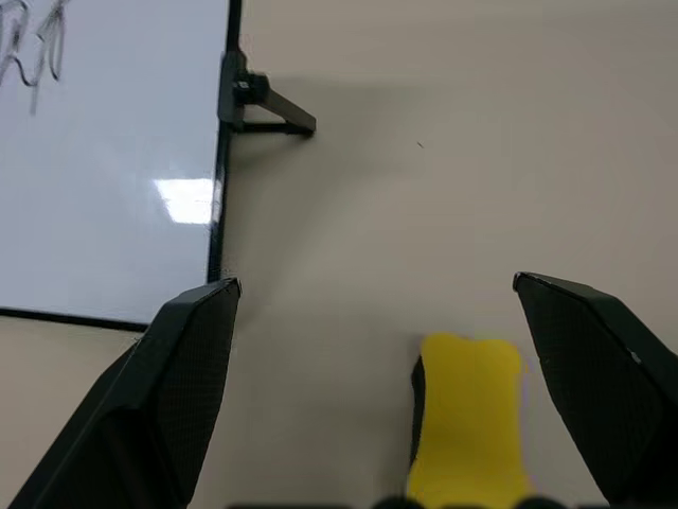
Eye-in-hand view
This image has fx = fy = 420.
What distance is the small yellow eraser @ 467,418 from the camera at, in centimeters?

14.7 cm.

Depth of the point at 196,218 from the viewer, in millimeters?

186 mm.

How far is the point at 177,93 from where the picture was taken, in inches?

7.5 in.

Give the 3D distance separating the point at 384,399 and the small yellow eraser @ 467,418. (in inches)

1.4 in.

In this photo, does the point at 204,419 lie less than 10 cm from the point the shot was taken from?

Yes.

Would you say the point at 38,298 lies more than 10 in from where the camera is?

No.

